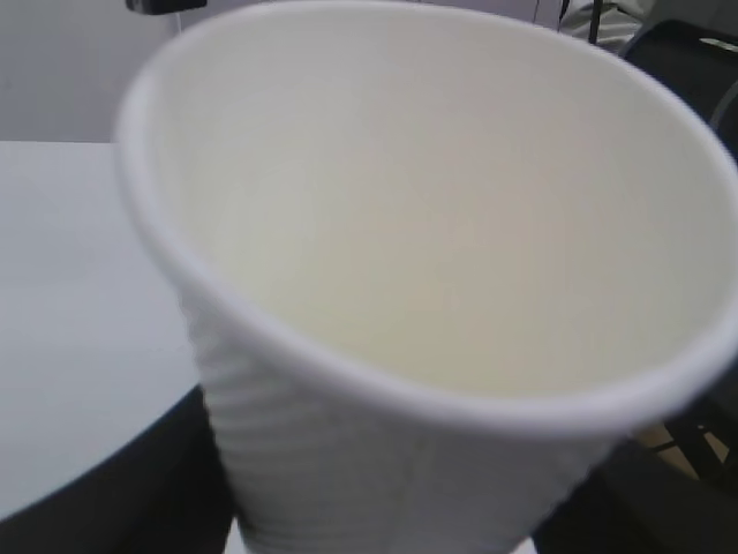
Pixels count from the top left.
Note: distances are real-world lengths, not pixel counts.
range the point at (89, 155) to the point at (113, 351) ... 11.7 inches
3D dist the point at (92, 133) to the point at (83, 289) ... 13.3 inches
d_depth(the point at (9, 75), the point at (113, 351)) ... 10.6 inches
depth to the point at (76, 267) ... 17.2 inches
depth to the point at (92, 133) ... 26.8 inches
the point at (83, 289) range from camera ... 16.4 inches
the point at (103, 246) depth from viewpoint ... 18.1 inches
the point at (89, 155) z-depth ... 23.0 inches
